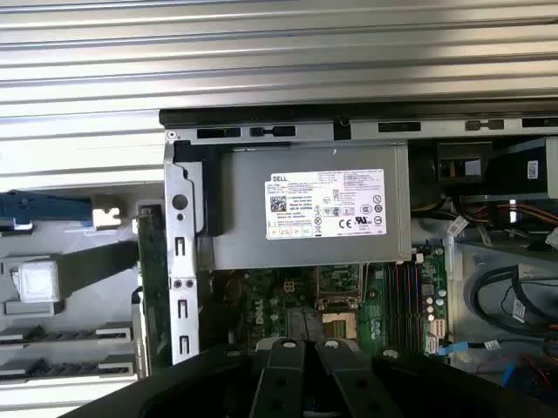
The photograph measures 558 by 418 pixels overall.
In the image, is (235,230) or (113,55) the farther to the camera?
(113,55)

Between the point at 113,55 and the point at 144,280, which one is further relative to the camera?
the point at 113,55

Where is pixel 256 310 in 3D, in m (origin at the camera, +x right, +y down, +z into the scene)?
(-0.024, 0.104, 0.368)

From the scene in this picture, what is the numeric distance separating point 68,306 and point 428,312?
15.23 inches

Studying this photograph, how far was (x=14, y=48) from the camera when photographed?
375 millimetres

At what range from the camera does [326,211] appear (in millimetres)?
224

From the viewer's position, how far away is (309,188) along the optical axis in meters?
0.224

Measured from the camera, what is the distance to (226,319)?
237 mm

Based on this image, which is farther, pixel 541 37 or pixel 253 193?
pixel 541 37

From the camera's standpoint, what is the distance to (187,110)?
0.212 m

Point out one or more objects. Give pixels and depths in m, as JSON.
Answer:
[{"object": "ram stick", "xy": [152, 284], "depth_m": 0.311}]

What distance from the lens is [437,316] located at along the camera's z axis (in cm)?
36.5

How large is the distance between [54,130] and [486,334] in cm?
53.2

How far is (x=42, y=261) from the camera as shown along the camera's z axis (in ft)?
0.773

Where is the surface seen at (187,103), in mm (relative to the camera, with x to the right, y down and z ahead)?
(-101, -121, 376)

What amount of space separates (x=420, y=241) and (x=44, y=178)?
42.1 cm

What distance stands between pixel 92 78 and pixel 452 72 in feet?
1.301

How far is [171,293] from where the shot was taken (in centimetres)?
20.8
